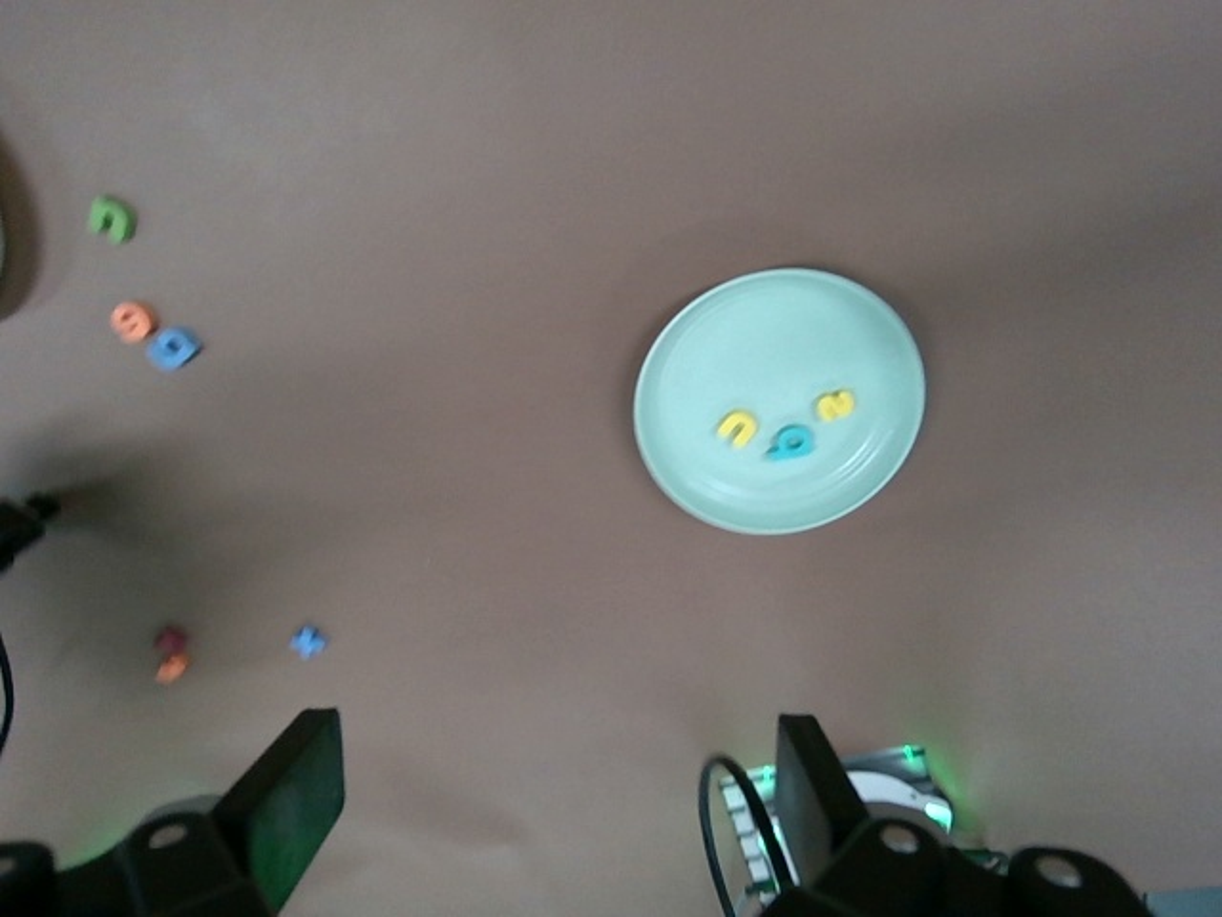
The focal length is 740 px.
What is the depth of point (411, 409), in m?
0.560
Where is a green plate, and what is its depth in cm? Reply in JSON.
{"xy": [673, 363], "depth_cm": 52.2}
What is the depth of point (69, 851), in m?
0.855
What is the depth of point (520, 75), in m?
0.451
